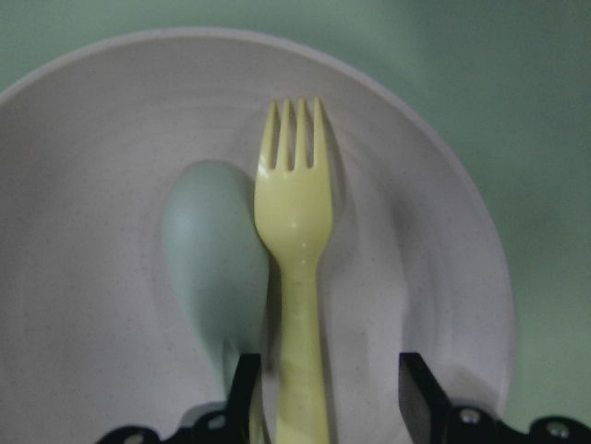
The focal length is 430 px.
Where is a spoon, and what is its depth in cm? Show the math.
Position in the image: (216, 256)
Endpoints: (197, 163), (238, 362)
Apparent size = √((238 - 197)² + (362 - 163)²) = 203 px
Actual size ≈ 7.2 cm
Distance from the camera = focal length · actual size / apparent size = 430 · 7.2 / 203 = 15.3 cm
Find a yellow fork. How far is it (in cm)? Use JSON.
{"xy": [292, 196], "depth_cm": 13.8}
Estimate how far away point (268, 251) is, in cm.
15.0
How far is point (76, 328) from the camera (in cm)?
15.9
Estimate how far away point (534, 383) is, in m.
0.172
